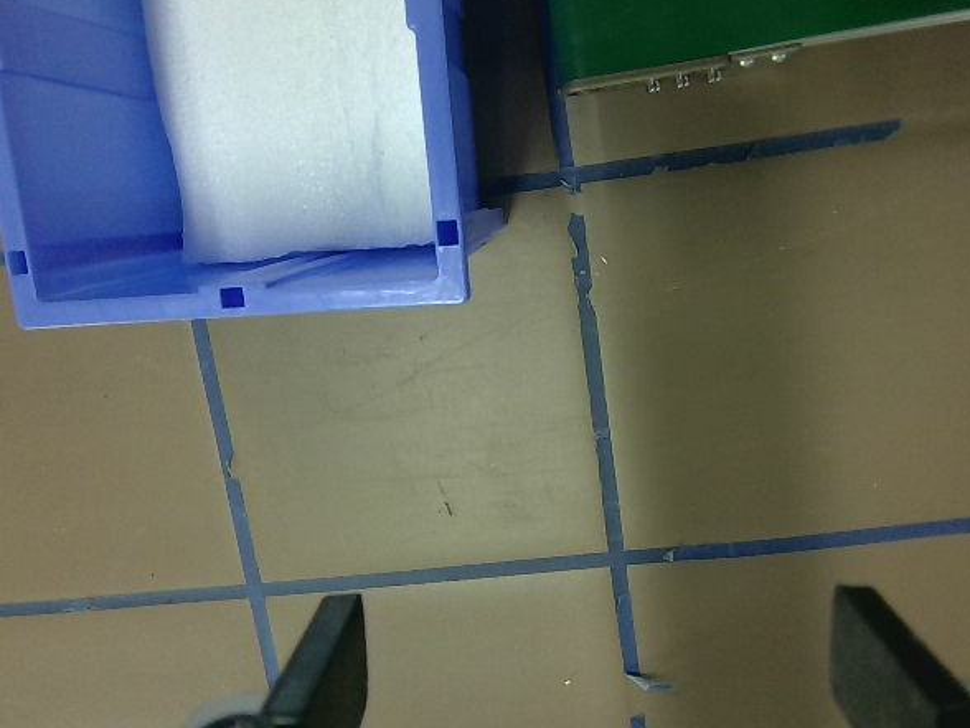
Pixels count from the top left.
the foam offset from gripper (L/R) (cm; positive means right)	-14.4
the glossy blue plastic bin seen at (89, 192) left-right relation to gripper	left
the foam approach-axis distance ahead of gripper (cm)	26.0
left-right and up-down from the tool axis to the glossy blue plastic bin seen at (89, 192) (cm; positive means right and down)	[-22.3, -10.1]
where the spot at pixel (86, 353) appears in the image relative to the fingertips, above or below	above
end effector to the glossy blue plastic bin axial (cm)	21.2
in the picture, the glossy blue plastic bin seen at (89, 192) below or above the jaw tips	above
